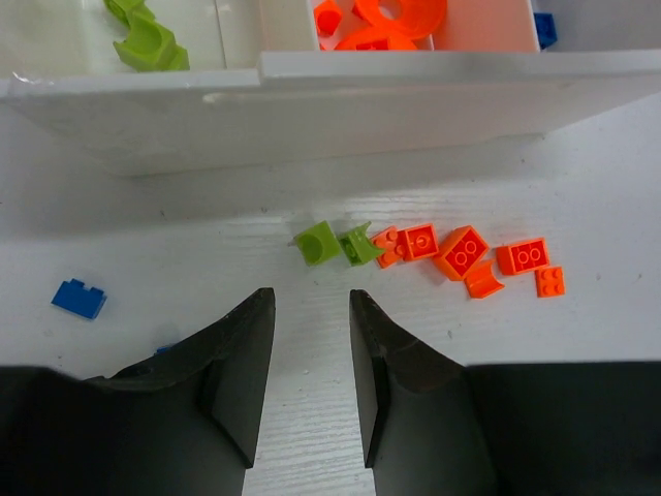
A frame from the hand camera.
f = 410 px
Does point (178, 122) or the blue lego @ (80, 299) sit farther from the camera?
The blue lego @ (80, 299)
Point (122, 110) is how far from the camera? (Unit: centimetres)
About 9.7 centimetres
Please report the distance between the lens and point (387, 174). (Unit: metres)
About 0.204 metres
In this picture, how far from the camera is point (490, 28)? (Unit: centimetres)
About 16.9 centimetres
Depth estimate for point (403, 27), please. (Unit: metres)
About 0.188 metres
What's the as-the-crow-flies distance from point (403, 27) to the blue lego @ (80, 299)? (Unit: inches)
About 7.2 inches
